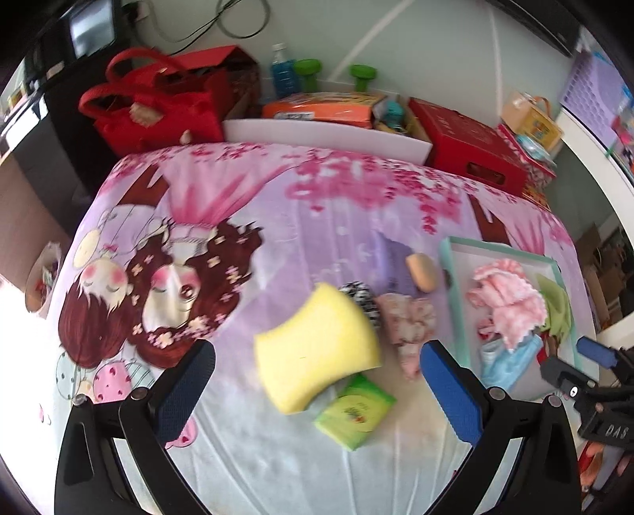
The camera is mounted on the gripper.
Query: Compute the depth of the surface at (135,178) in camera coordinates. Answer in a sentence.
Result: I'd estimate 31.2 centimetres.
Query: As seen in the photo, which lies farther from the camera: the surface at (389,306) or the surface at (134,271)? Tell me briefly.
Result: Farther: the surface at (134,271)
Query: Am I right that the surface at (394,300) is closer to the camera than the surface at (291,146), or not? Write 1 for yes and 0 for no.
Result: 1
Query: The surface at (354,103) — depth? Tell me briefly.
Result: Estimated at 36.9 centimetres.
